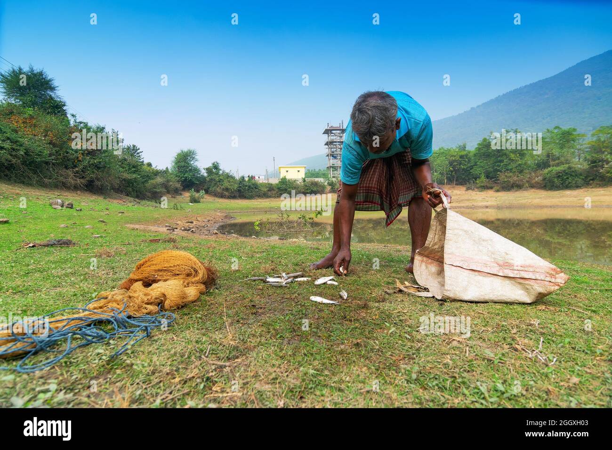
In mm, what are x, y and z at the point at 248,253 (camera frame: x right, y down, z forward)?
(-986, 487, 4910)

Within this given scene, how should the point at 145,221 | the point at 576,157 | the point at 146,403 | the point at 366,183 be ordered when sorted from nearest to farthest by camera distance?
the point at 146,403 < the point at 366,183 < the point at 145,221 < the point at 576,157

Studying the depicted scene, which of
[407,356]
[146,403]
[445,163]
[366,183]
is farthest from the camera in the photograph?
[445,163]

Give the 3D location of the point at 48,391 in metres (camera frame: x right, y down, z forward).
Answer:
(-1.16, 0.75, 1.30)

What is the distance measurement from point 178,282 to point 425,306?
6.90 ft

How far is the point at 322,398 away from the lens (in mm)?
1297

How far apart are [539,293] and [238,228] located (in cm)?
1172

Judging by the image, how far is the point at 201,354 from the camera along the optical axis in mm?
1639

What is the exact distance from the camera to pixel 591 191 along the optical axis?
23.0m

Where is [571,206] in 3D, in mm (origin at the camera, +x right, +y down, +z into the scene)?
(17696, -1209, 19156)

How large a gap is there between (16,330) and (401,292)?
2.85 m

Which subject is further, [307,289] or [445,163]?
[445,163]

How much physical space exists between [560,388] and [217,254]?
432 cm

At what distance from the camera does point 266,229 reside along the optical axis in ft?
38.2

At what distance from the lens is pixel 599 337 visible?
1.78 meters

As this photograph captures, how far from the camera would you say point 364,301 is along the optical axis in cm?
250

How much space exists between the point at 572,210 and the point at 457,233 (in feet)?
68.2

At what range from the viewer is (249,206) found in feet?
81.6

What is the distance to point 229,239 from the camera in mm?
7855

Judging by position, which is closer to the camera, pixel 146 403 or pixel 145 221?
pixel 146 403

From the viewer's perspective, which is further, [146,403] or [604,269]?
[604,269]

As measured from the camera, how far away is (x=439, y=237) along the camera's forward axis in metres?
2.84

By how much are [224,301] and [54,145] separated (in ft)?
66.1
